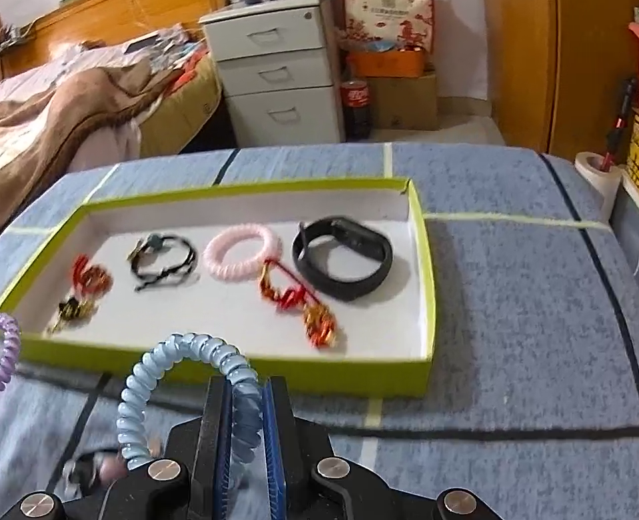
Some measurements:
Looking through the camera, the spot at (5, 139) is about 97 cm away.
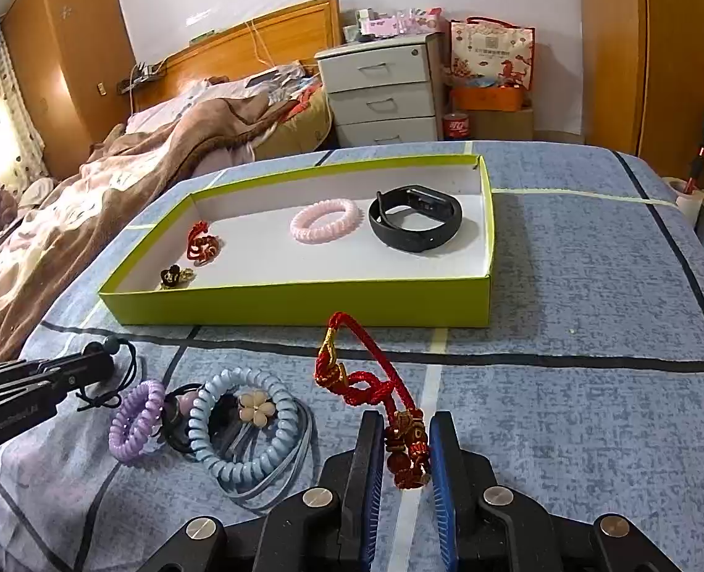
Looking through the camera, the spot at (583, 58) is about 119 cm away.
